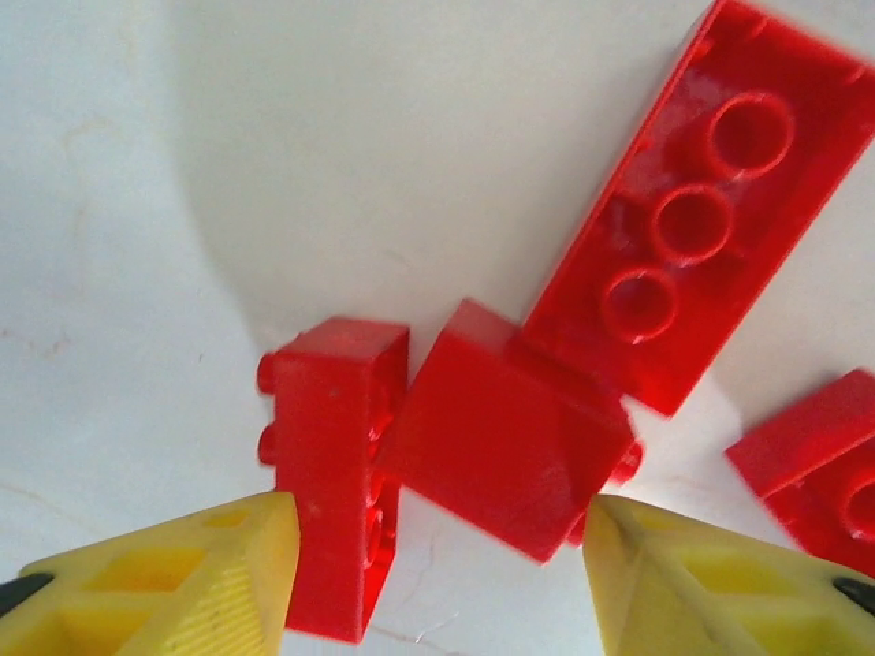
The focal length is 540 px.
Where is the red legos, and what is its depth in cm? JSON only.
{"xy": [506, 431], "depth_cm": 9.8}
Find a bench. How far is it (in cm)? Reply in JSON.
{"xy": [274, 164], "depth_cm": 12.4}
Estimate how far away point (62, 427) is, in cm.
15.4
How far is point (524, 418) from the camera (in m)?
0.097
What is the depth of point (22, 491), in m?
0.163
